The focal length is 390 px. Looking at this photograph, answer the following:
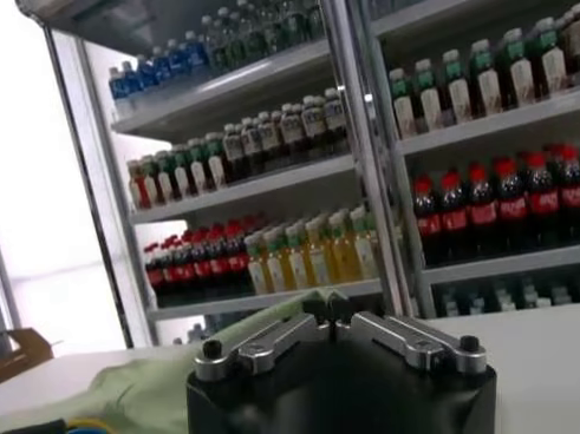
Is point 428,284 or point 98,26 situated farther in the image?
point 98,26

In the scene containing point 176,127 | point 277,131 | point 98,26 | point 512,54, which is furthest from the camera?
point 176,127

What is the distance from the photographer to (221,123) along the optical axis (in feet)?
5.350

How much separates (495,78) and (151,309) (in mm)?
1332

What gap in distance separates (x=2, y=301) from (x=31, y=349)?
45.8cm

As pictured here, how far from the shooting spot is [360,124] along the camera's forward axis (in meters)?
0.949

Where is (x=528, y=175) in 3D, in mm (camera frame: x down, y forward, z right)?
(-104, 931, 594)

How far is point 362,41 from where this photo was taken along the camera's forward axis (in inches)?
39.22

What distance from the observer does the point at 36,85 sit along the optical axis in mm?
2492

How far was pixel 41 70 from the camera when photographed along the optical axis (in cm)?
245.7

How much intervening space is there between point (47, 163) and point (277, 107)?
5.865 ft

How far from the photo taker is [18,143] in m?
2.619

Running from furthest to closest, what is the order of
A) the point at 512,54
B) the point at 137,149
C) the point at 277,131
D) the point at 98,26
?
the point at 137,149, the point at 98,26, the point at 277,131, the point at 512,54

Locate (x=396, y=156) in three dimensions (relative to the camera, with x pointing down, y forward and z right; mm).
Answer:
(-167, 1061, 293)

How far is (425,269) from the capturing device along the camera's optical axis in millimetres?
1022

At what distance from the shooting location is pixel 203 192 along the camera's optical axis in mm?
1344

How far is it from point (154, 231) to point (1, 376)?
51.08 inches

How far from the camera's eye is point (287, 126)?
47.07 inches

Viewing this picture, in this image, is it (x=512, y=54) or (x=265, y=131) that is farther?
(x=265, y=131)

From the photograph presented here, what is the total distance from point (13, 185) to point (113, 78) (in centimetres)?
173.6

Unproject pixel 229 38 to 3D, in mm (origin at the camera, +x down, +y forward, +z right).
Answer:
(-578, 1287, -193)

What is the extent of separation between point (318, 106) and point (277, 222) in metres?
0.455

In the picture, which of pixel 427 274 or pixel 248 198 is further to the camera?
pixel 248 198
